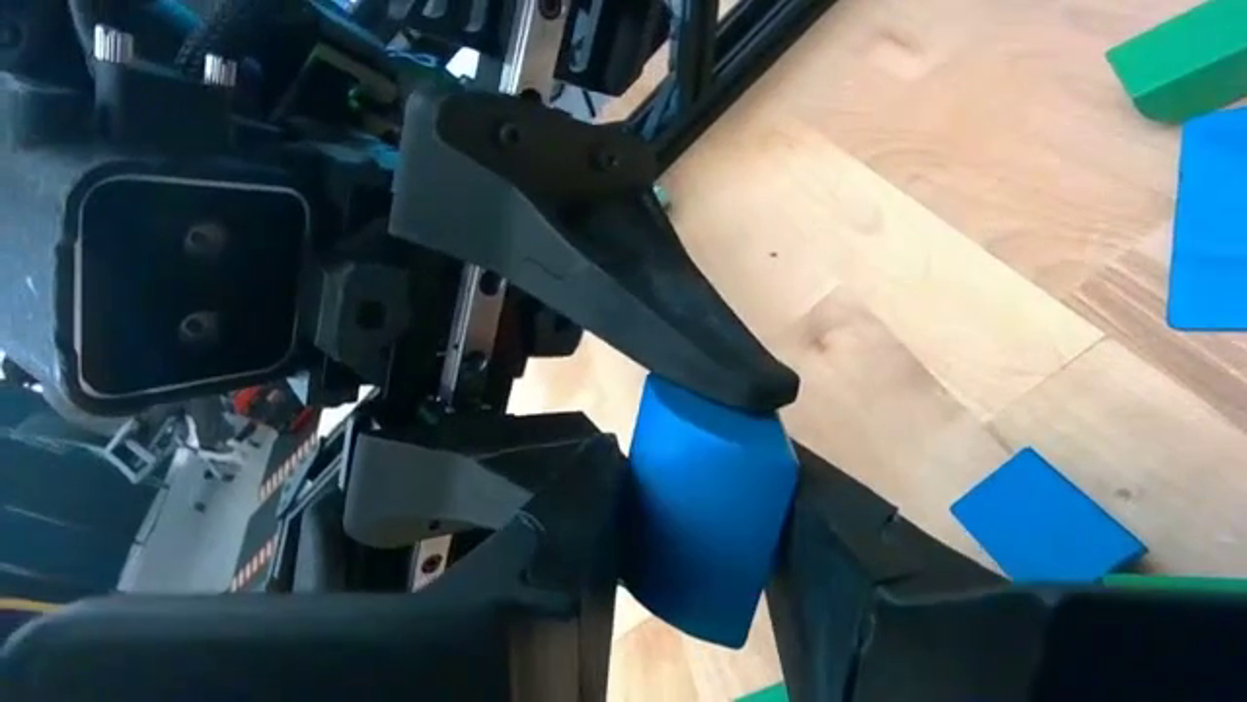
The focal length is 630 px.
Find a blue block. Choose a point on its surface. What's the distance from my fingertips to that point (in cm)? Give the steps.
Where the fingertips would meet: at (687, 468), depth ≈ 11.0 cm
Blue block: at (706, 496), depth ≈ 8.3 cm
Ahead = object depth - fingertip depth = 8.3 - 11.0 = -2.7 cm
Right of the fingertips ≈ 0.0 cm
Down from the fingertips ≈ -0.1 cm
Total distance = √(ahead² + right² + down²) = √((-2.7)² + 0.0² + (-0.1)²) = 2.7 cm
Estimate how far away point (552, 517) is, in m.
0.073
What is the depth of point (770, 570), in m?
0.085
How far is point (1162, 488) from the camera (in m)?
0.173
